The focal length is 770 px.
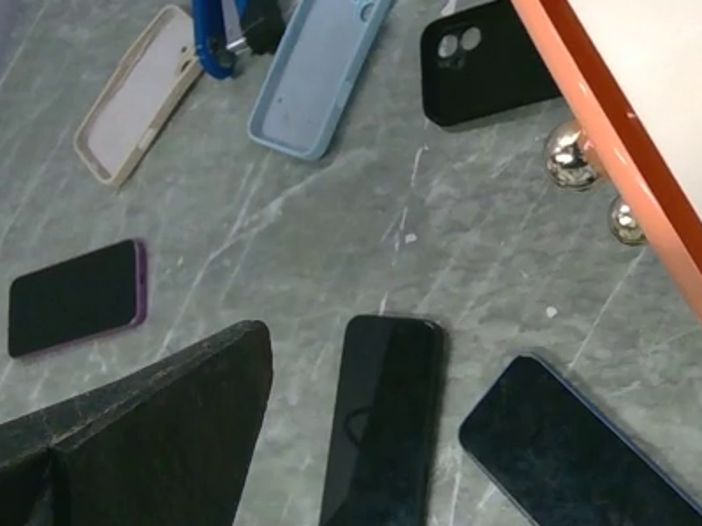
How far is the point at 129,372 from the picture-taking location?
0.63m

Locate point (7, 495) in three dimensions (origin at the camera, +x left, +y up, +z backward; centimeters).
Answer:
(3.2, -2.2, -8.3)

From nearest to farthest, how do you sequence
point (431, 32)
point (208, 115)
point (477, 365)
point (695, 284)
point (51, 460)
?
point (51, 460) < point (695, 284) < point (477, 365) < point (431, 32) < point (208, 115)

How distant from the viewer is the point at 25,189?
2.497 ft

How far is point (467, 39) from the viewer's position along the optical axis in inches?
20.01

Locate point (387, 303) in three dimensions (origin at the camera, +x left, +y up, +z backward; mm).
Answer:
(-26, -26, -507)

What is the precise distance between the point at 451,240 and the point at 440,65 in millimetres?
122

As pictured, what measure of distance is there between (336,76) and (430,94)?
8.8 centimetres

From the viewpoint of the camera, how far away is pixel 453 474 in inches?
17.96

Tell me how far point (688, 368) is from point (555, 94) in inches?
7.31

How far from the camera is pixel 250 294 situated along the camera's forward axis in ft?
1.89

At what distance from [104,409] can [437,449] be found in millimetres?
380

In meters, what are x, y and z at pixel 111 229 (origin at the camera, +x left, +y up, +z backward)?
(0.189, 0.028, -0.681)

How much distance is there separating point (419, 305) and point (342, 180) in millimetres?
114

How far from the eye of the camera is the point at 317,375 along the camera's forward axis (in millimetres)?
529

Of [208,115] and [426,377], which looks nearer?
[426,377]

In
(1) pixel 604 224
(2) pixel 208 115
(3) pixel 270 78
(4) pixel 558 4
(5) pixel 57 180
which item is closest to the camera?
(4) pixel 558 4

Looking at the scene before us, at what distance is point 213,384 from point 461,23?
0.43 metres

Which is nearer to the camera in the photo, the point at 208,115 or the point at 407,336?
the point at 407,336

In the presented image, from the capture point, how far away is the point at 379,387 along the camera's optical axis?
0.49 meters

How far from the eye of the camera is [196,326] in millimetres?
602

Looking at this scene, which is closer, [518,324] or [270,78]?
[518,324]

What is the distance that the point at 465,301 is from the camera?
18.63 inches
